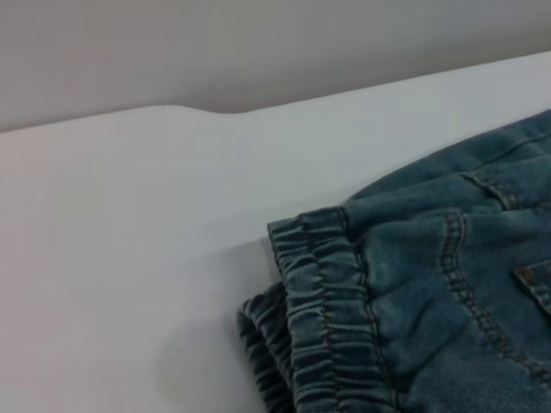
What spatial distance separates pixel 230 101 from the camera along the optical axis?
0.404m

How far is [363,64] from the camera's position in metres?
0.420

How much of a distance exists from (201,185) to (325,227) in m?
0.109

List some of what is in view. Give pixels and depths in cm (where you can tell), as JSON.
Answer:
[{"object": "table", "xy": [129, 258], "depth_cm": 30.8}, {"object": "gathered waistband", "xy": [323, 317]}]

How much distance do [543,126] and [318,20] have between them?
0.554ft

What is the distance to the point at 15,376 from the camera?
0.267 m

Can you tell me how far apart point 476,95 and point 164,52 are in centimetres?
22.7

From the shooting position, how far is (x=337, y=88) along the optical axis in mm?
427

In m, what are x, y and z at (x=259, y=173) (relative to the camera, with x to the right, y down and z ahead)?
(-0.007, -0.024, 0.346)

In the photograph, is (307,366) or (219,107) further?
(219,107)

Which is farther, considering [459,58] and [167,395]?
[459,58]

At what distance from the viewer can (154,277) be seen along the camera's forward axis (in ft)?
0.982

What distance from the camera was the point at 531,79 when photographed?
400 millimetres

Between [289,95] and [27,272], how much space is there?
0.755ft

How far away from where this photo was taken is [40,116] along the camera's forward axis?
366 mm

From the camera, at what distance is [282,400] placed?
247 millimetres

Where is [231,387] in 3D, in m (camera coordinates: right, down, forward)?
(-0.019, 0.089, 0.262)

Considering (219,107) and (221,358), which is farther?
(219,107)
